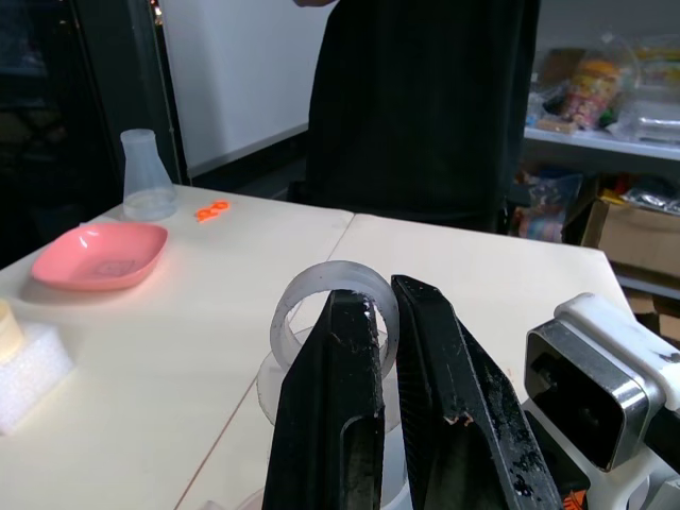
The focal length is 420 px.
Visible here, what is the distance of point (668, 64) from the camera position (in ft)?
4.480

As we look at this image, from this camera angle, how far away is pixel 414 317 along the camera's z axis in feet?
0.258

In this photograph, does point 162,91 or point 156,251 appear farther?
point 162,91

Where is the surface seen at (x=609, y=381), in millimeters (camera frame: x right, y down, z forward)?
(81, 38, 124)

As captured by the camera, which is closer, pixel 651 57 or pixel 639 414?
pixel 639 414

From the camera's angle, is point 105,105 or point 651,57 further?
point 651,57

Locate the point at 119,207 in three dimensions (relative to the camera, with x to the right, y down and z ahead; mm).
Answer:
(-355, -79, 678)

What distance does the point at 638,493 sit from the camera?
169 millimetres

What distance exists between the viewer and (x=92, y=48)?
3.047 feet

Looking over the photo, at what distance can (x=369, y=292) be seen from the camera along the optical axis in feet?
0.293

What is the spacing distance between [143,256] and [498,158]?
618 mm

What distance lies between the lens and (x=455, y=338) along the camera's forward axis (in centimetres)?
7.3

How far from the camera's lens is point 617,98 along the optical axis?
140.0 centimetres

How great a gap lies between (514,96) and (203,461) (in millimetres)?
747

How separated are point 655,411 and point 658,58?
1.735 m

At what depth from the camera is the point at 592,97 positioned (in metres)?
1.412

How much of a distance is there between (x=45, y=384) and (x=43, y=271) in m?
0.181
